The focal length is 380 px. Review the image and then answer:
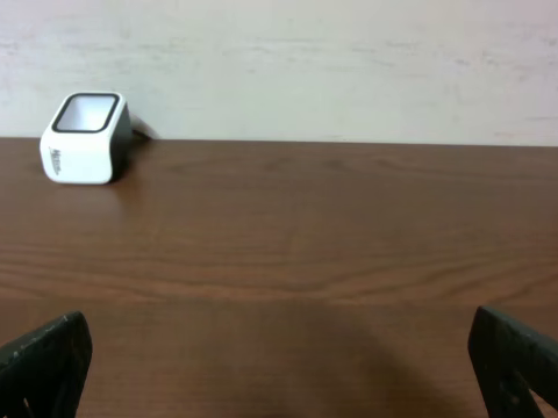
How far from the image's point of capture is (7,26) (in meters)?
0.523

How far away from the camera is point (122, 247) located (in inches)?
14.83

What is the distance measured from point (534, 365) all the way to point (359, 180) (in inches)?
17.01

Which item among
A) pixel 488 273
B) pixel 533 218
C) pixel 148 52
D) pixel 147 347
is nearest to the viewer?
pixel 147 347

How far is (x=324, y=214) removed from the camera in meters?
0.430

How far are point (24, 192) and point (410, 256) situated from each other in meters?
0.462

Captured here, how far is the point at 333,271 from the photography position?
0.352 m

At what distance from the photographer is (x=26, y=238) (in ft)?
1.272

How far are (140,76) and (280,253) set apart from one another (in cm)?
36.7

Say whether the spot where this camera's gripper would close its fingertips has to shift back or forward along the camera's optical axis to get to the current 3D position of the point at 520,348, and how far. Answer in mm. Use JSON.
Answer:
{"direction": "back", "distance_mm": 17}

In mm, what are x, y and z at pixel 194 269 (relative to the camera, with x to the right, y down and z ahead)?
(-79, 57, 352)

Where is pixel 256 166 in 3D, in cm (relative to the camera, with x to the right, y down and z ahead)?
(-3.2, -5.9, 52.9)

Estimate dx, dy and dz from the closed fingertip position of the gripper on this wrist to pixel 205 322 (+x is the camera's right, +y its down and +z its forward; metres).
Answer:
(-0.058, 0.056, 0.206)

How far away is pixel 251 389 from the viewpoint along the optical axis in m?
0.254

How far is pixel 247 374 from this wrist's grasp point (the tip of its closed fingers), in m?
0.188

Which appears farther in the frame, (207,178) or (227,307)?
(207,178)

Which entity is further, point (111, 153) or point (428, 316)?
point (111, 153)

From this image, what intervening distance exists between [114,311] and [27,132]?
456 mm

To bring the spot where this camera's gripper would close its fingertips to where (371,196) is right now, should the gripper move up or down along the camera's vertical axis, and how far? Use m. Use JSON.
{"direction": "up", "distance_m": 0.049}

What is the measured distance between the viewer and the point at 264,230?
1.324 feet

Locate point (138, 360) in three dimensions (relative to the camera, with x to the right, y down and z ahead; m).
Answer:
(-0.101, 0.110, 0.271)

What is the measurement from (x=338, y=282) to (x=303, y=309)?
0.150ft

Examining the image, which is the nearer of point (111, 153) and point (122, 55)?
point (111, 153)

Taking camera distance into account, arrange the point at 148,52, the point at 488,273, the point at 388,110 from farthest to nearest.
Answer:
the point at 388,110 → the point at 148,52 → the point at 488,273

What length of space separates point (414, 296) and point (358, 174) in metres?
0.222

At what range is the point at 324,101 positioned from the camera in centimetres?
57.0

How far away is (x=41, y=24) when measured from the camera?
0.521m
